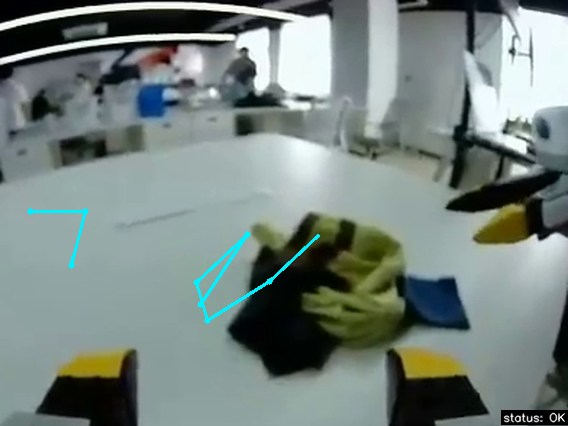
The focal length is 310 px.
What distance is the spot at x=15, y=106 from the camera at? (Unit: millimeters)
2699 mm.
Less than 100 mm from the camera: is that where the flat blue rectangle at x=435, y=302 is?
No.
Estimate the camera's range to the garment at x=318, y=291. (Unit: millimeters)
286 mm.
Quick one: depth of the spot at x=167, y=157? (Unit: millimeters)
931 mm.
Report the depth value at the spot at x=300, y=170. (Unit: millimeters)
811 mm.
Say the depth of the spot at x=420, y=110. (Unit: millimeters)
4410 mm.
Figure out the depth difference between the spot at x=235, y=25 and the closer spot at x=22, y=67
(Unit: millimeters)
2071 mm.
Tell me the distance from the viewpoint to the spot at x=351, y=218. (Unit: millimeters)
537 mm.
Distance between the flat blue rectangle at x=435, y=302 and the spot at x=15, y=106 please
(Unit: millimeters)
4629 mm.
